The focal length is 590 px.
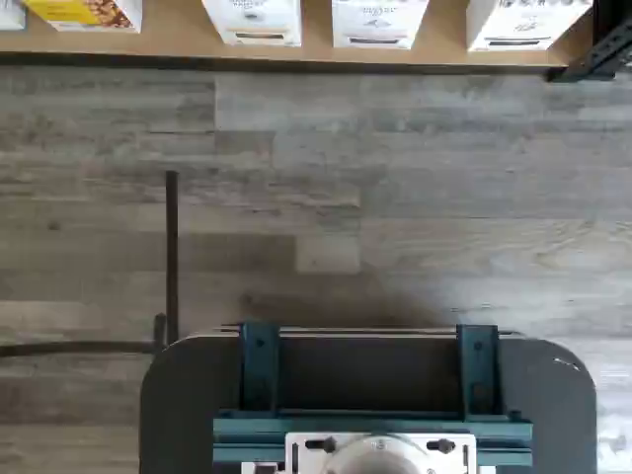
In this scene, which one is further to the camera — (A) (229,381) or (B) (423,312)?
(B) (423,312)

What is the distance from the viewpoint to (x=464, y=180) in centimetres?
99.6

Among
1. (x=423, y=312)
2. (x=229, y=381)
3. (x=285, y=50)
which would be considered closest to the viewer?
(x=229, y=381)

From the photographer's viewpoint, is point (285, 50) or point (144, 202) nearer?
point (285, 50)

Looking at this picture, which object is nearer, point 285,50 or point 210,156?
point 285,50

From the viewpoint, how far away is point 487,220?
3.267 ft

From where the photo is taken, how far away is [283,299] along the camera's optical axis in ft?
3.304

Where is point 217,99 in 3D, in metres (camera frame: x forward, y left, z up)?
(1.003, 0.179, 0.249)

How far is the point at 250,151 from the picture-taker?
100.3 cm

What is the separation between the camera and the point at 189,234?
100.8 cm

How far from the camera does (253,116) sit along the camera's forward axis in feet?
3.288

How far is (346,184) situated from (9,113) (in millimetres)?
580

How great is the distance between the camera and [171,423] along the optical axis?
681mm

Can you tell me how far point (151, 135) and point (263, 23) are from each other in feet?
0.952

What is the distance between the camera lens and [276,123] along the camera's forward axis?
1.002 metres

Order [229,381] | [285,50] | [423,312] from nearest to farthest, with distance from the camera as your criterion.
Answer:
1. [229,381]
2. [285,50]
3. [423,312]

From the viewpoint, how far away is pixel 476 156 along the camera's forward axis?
0.995 m

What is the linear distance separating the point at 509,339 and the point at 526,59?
1.606ft

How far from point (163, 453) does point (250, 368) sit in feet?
0.485

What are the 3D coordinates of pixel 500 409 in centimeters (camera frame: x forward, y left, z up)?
(61.6, -18.1, -16.6)

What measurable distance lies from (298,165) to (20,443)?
2.223 feet

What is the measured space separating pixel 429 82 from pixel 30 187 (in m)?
0.695

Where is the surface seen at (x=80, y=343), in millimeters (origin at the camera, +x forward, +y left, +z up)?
(1023, 417, -163)
